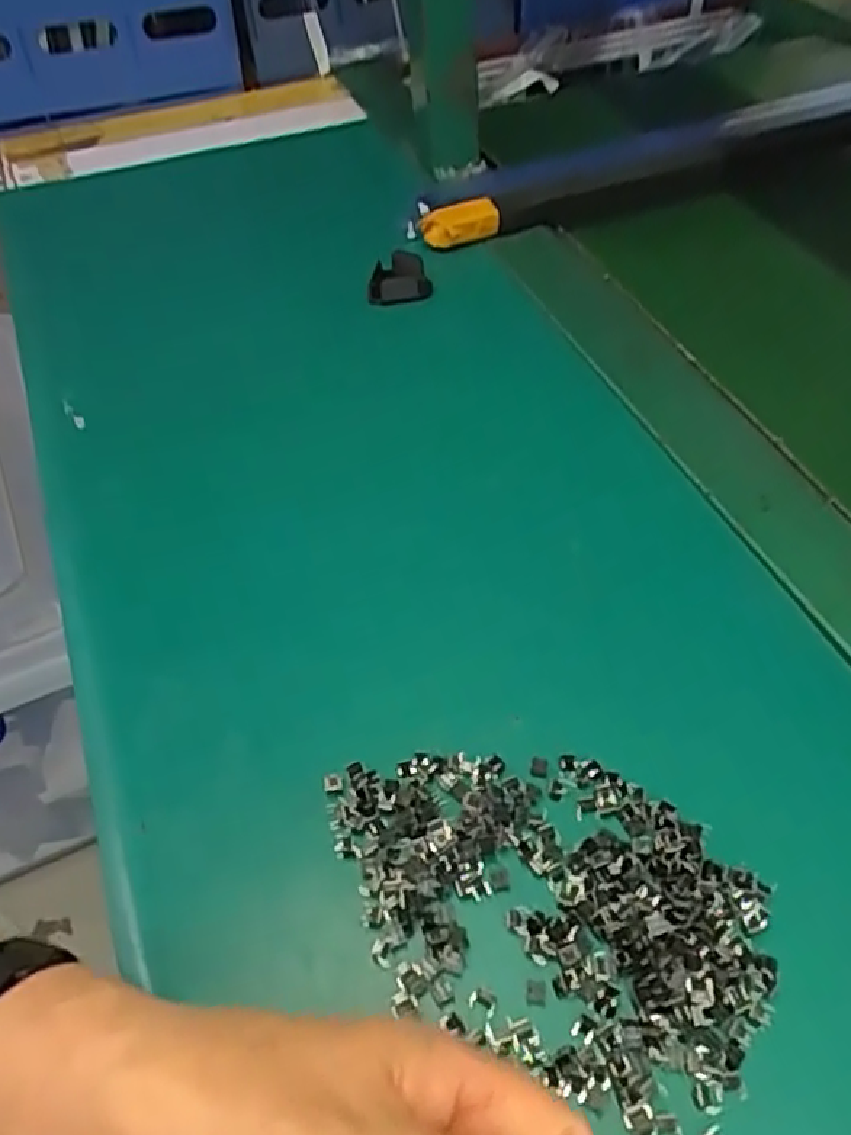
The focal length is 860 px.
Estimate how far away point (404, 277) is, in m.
0.53
